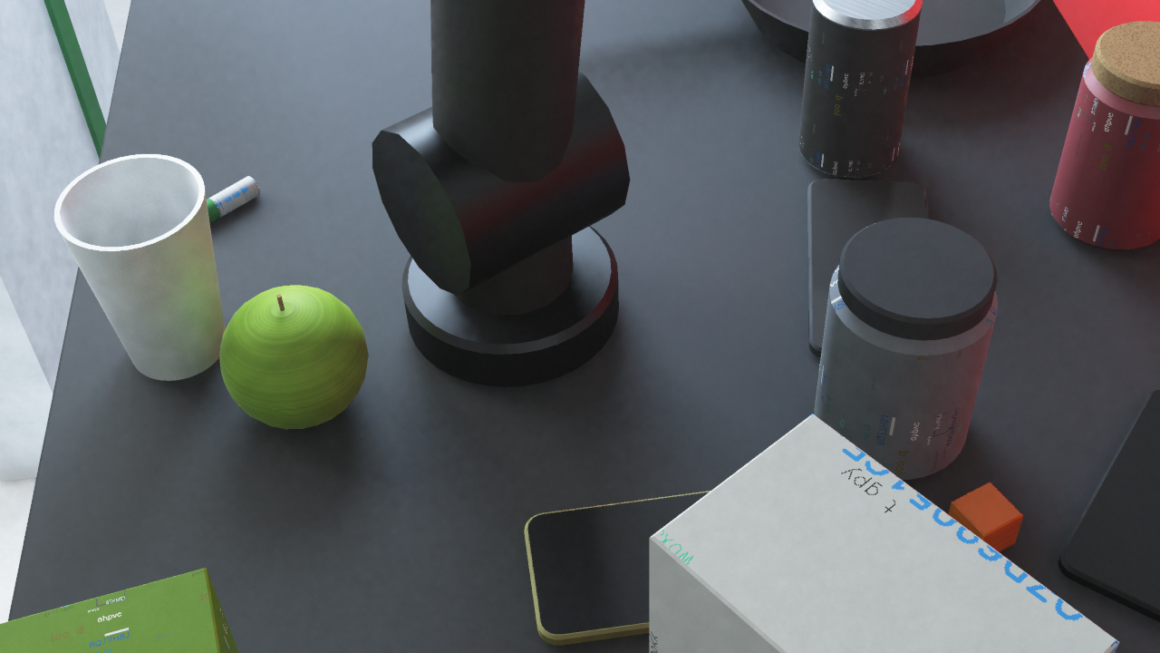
**Where along the depth axis is the can located at 856,84, counting from the camera?**
About 87.9 cm.

**what depth is the jar located at 906,342 at**
About 68.8 cm.

**What's the range from the camera to the cup located at 152,276?**
About 76.2 cm.

**How much distance separates the camera from the block located at 988,516?**
About 71.4 cm.

**Is the camera more than 66 cm away from the spot at pixel 340,122? Write 1 for yes and 0 for no.**
1

